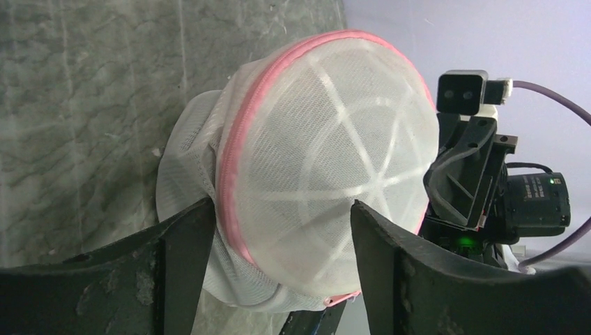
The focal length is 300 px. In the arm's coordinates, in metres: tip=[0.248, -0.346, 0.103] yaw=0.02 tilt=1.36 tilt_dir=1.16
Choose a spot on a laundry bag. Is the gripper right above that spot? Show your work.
Laundry bag: at (313, 137)
Going straight down, the gripper lands at: (282, 204)
Offset right in the picture ≈ -0.007 m (as if seen from straight overhead; perspective puts the point's pixel right of the landing spot)
Offset up in the picture ≈ 0.030 m
Picture right, in the arm's axes = (cos(yaw), sin(yaw)) = (cos(0.02), sin(0.02)) = (1.000, 0.020)
Picture up, in the arm's axes = (-sin(yaw), cos(yaw)) = (-0.020, 1.000)
Move = offset right × picture right + offset up × picture up = -0.007 × (1.000, 0.020) + 0.030 × (-0.020, 1.000) = (-0.008, 0.030) m
Target = tip + move = (0.248, -0.346) + (-0.008, 0.030) = (0.240, -0.316) m
Length of the move = √((-0.008)² + 0.030²) = 0.031 m
Lined up (within 0.02 m)? 0.031 ≥ 0.02, so no
